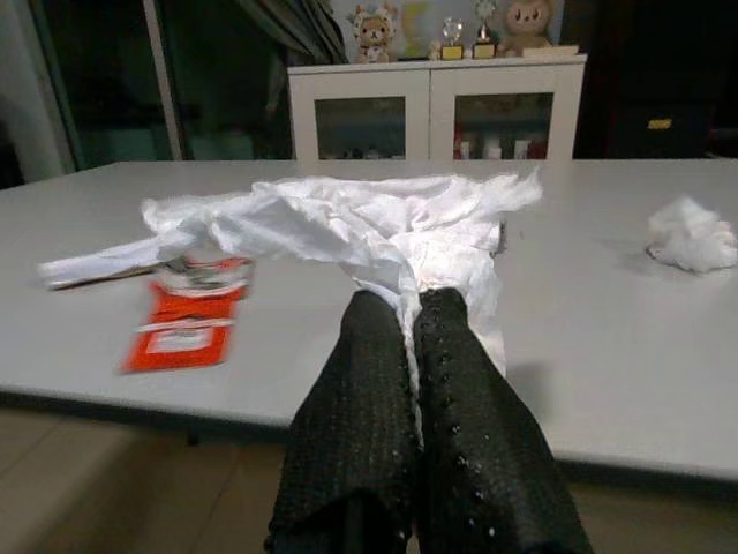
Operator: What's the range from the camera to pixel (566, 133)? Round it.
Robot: About 44in
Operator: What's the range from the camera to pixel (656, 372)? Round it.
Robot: About 9in
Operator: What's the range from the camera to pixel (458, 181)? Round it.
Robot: About 5in
